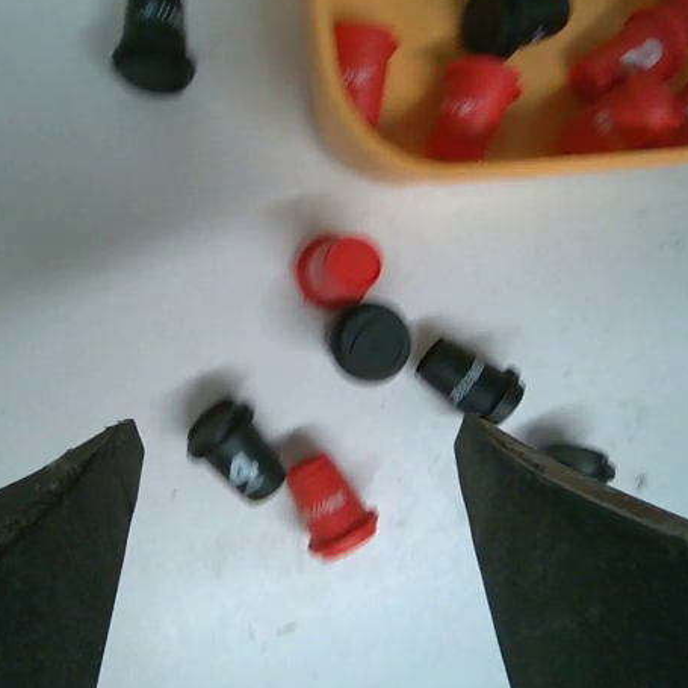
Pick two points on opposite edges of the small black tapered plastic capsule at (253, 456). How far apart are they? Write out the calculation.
Actual size: about 4.7 cm
Edge pixels: (200, 415), (283, 479)
Apparent size = sqrt((283 - 200)^2 + (479 - 415)^2) = 105 px
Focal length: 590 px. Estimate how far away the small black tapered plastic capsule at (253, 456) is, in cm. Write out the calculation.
Distance from the camera = focal length * actual size / apparent size = 590 * 4.7 / 105 = 26.4 cm
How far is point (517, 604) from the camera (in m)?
0.10
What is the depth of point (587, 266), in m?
0.31
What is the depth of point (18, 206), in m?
0.27
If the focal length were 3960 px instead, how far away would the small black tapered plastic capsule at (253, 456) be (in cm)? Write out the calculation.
Distance from the camera = focal length * actual size / apparent size = 3960 * 4.7 / 105 = 177.3 cm
